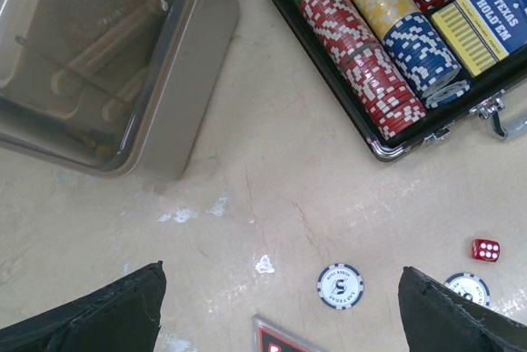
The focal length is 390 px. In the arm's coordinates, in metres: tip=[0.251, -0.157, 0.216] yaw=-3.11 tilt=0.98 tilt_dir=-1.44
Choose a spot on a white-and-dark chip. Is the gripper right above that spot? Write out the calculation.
White-and-dark chip: pixel (341, 283)
Where the gripper would land: (323, 266)
Offset right in the image ≈ 0.016 m
Offset up in the image ≈ -0.014 m
Image right, in the arm's axes = (cos(yaw), sin(yaw)) = (cos(-3.11), sin(-3.11)) = (-1.000, -0.032)
Image up, in the arm's axes = (-sin(yaw), cos(yaw)) = (0.032, -1.000)
Move = offset right · image right + offset up · image up = 0.016 · (-1.000, -0.032) + (-0.014) · (0.032, -1.000) = (-0.016, 0.013) m
Goal = tip + move = (0.251, -0.157) + (-0.016, 0.013) = (0.235, -0.144) m
Length of the move = √((-0.016)² + 0.013²) = 0.021 m
Lined up (within 0.02 m)? 0.021 ≥ 0.02, so no
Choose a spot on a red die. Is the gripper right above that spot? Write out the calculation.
Red die: pixel (485, 248)
Where the gripper would land: (323, 266)
Offset right in the image ≈ 0.135 m
Offset up in the image ≈ 0.016 m
Image right, in the arm's axes = (cos(yaw), sin(yaw)) = (cos(-3.11), sin(-3.11)) = (-1.000, -0.032)
Image up, in the arm's axes = (-sin(yaw), cos(yaw)) = (0.032, -1.000)
Move = offset right · image right + offset up · image up = 0.135 · (-1.000, -0.032) + 0.016 · (0.032, -1.000) = (-0.134, -0.020) m
Goal = tip + move = (0.251, -0.157) + (-0.134, -0.020) = (0.117, -0.177) m
Length of the move = √((-0.134)² + (-0.020)²) = 0.135 m
Lined up (within 0.02 m)? 0.135 ≥ 0.02, so no
